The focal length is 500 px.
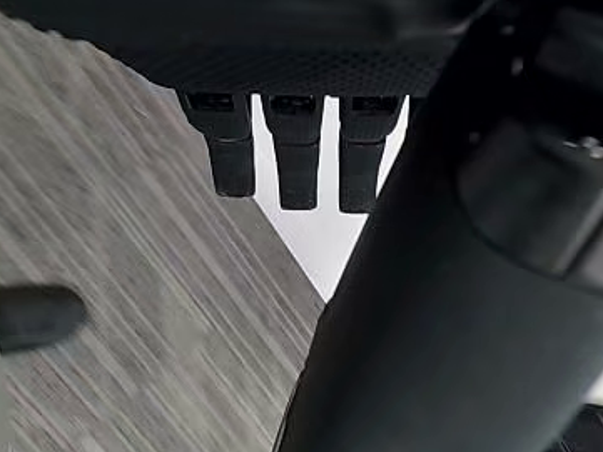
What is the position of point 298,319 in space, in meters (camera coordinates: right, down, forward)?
(-0.003, 0.134, 0.713)

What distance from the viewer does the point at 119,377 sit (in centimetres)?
59.8

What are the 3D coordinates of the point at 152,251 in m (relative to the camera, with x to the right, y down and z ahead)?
(-0.184, 0.031, 0.634)

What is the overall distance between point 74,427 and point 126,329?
0.119m

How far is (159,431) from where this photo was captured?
2.002 feet

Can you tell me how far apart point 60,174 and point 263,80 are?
0.587 metres

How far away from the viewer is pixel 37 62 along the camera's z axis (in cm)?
60.5

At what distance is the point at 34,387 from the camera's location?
55.9 centimetres

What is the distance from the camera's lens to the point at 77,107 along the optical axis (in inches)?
24.39

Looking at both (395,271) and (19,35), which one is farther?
(19,35)

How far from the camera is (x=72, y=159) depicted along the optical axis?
0.610 metres

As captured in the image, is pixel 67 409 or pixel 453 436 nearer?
pixel 453 436

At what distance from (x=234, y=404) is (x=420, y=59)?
2.124 ft

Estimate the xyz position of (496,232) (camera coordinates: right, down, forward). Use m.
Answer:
(0.018, 0.001, 0.046)

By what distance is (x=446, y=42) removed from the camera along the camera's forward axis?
0.057m

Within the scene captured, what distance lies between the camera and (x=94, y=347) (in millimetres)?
590

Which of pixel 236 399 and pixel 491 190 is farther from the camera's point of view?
pixel 236 399

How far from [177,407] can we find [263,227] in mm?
259

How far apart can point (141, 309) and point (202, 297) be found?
0.252ft

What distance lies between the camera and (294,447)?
2.82 inches

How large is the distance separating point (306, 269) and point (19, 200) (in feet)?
1.194
